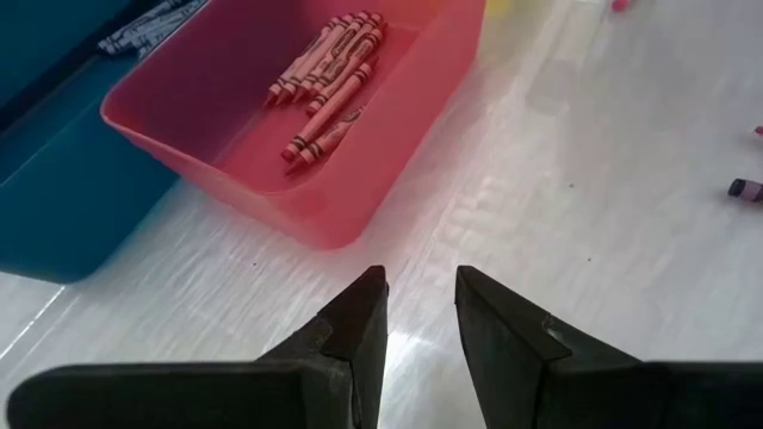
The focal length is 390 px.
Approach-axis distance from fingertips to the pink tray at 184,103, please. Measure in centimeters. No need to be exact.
12
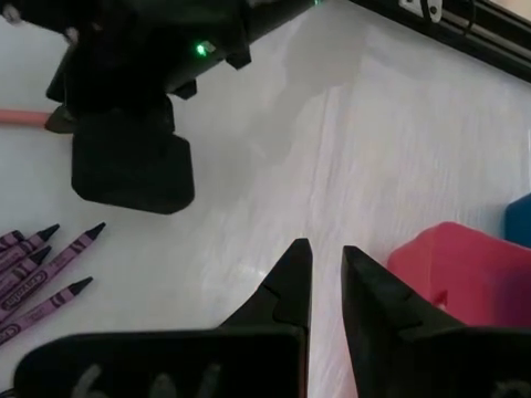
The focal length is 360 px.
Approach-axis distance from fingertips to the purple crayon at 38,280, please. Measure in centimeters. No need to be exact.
9
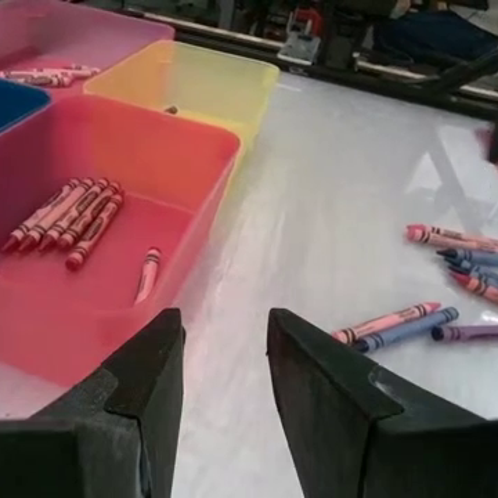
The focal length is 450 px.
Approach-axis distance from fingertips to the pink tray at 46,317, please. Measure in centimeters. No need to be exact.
6
